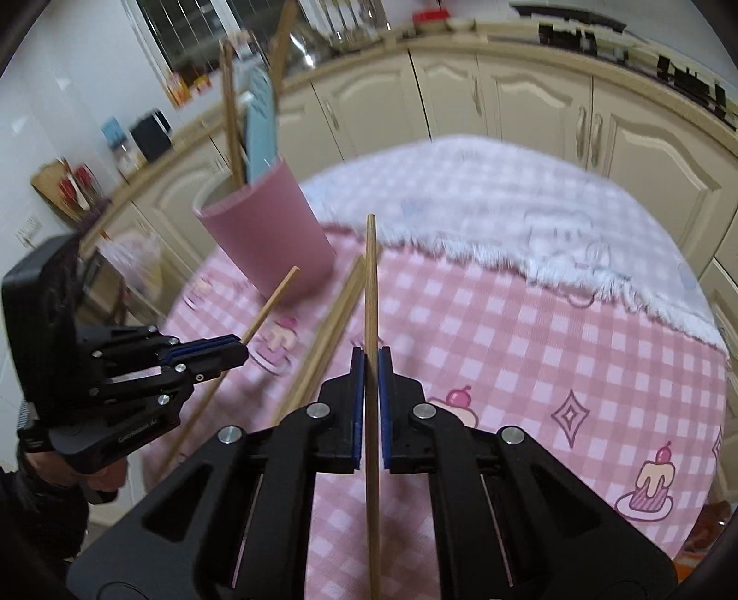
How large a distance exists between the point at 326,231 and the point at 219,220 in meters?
0.129

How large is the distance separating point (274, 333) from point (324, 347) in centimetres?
5.6

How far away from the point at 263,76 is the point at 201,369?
211mm

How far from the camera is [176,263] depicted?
1.077 m

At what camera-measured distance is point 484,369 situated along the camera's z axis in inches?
6.27

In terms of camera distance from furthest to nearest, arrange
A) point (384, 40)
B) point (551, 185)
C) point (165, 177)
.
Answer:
point (384, 40) → point (165, 177) → point (551, 185)

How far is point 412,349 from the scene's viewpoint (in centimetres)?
18.3

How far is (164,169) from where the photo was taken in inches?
31.89

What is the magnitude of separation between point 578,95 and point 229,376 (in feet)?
2.644

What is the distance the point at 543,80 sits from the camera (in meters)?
0.474

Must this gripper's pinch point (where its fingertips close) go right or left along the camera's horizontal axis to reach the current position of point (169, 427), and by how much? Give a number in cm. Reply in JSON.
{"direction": "left", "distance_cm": 10.8}

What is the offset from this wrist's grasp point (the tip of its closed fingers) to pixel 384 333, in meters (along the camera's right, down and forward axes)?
(0.008, -0.002, 0.068)

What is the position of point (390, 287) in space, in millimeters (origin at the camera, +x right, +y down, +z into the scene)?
(14, 2, 220)

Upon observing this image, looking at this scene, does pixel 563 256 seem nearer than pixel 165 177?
Yes

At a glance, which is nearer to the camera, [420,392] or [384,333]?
[420,392]

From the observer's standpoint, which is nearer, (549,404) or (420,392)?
(420,392)

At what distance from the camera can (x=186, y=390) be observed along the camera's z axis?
127 mm

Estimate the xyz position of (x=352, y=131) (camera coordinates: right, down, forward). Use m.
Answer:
(-0.079, -0.627, 1.052)

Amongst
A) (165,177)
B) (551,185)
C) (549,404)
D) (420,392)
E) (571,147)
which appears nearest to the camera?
(420,392)

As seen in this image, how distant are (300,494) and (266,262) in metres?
0.180

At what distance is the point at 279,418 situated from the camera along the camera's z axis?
6.84 inches

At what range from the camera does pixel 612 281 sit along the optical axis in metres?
0.149

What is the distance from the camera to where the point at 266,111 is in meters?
0.176

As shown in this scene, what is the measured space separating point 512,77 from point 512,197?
2.089 feet

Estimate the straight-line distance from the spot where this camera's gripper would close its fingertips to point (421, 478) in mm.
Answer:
77

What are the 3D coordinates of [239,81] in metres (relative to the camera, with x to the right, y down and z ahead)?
(-0.708, -1.087, 1.116)

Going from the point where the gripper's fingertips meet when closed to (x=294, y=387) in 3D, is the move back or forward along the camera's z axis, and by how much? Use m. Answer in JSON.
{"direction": "forward", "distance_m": 0.057}
